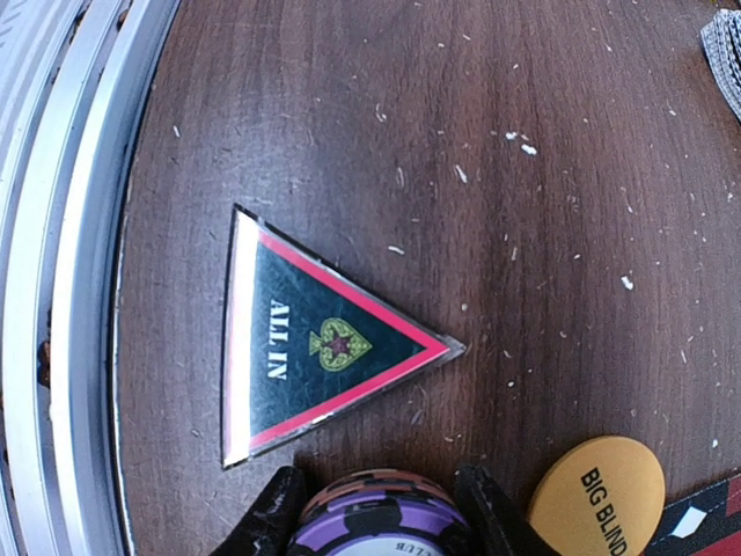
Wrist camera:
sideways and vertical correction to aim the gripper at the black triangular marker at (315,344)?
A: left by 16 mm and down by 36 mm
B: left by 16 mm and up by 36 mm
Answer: B
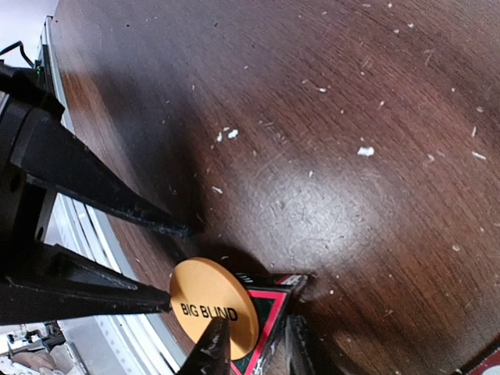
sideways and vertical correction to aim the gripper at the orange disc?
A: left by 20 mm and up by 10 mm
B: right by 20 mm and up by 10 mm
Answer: A
